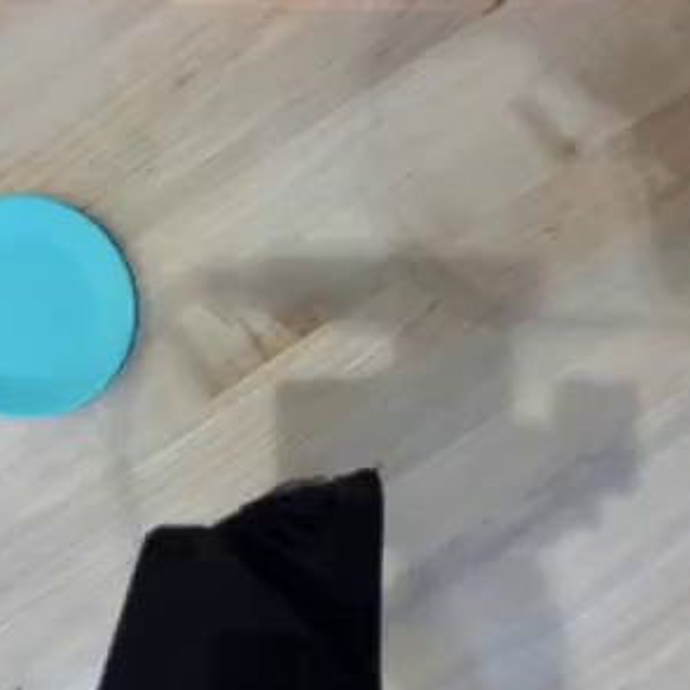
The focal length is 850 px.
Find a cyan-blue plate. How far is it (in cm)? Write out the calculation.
Location: (22, 284)
Endpoints: (23, 197), (23, 415)
Apparent size = 415 - 197 = 218 px
Real size ~ 11.3 cm
Distance from the camera = focal length * real size / apparent size = 850 * 11.3 / 218 = 44.1 cm
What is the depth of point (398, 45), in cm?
44.9
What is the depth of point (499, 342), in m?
0.463
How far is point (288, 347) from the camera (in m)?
0.459
